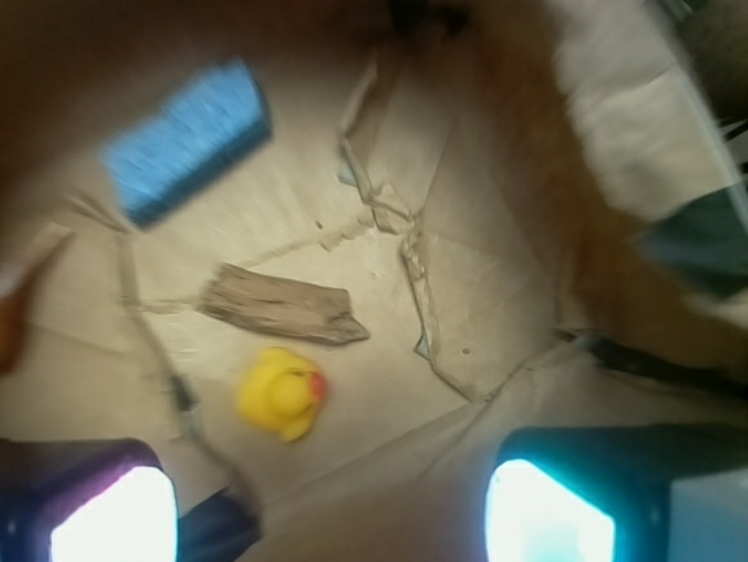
**Which of the blue sponge or the yellow duck leaves more empty space between itself and the top of the image?**
the yellow duck

**With sorted(objs, key=lambda o: -o.x), would the blue sponge appear before or after a detection at the image's centre column?**
after

